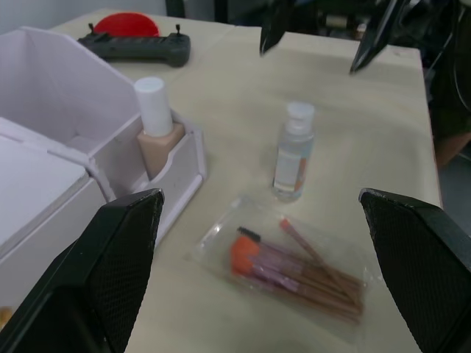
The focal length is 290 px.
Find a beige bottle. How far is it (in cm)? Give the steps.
Position in the image: (163, 134)
Edges: (144, 77), (167, 157)
Apparent span = sqrt((167 - 144)**2 + (157 - 77)**2) = 83 px
Physical span ~ 6.9 cm
Depth = focal length * physical span / apparent span = 290 * 6.9 / 83 = 24.1 cm
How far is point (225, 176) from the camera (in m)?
0.32
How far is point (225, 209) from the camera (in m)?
0.29
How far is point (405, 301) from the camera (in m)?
0.07
